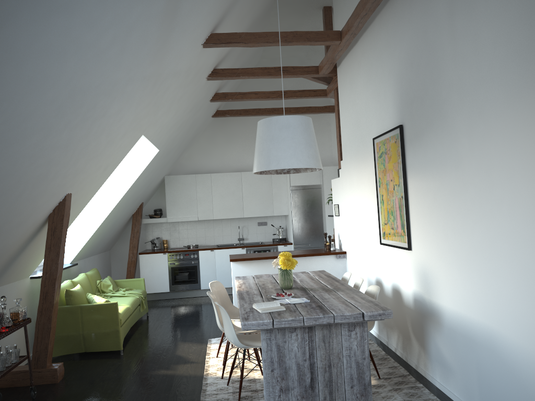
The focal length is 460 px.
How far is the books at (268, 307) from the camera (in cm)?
374.4
